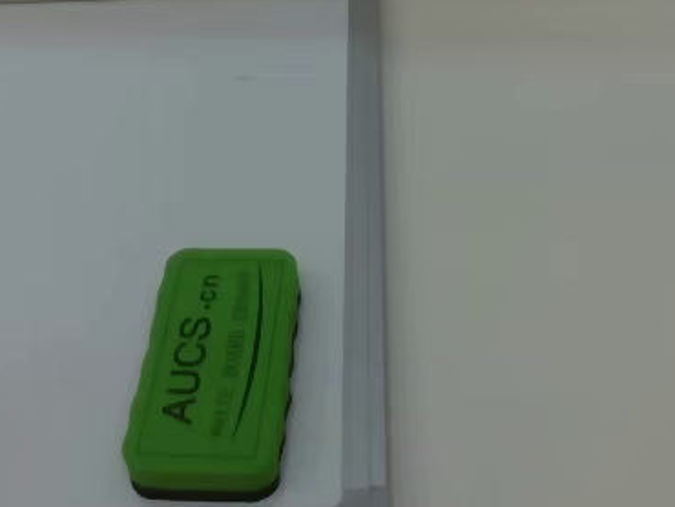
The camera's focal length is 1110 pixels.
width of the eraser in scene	5.7 centimeters
